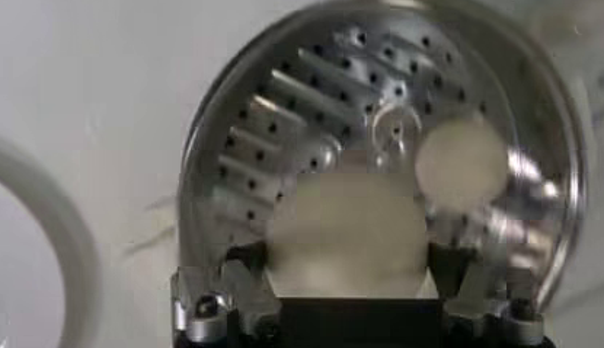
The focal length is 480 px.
> Relative to the surface at (x=278, y=165), how far back does the surface at (x=12, y=140) sit? Use a full sentence.
The range offset of the surface at (x=12, y=140) beyond the surface at (x=278, y=165) is 3.6 inches.
> is the camera less than 10 inches away from the surface at (x=134, y=147)
Nope.
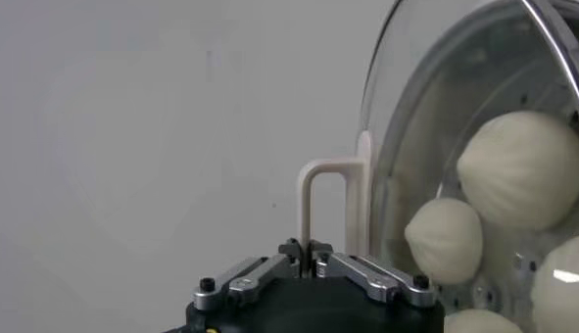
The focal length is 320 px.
> is the camera less than 40 inches away from the surface at (x=293, y=155)
Yep.
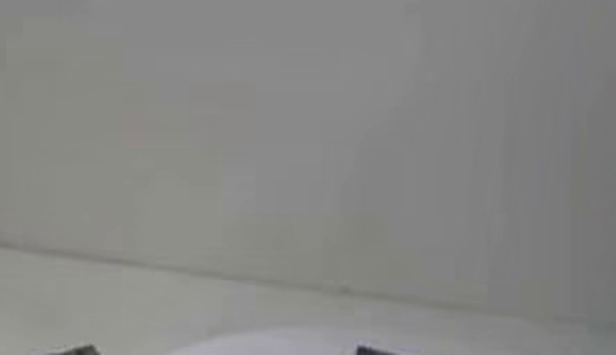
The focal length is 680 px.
> is the camera less than 10 inches away from the surface at (x=125, y=115)
Nope.
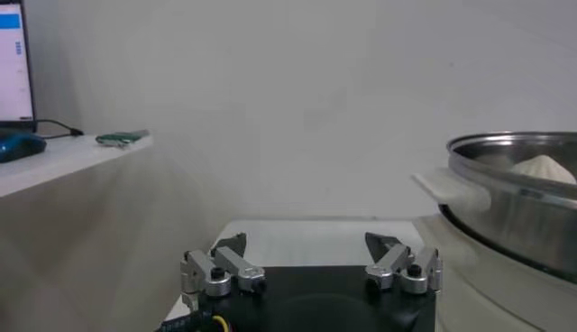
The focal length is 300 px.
> is the camera less than 69 inches away from the surface at (x=196, y=211)
Yep.
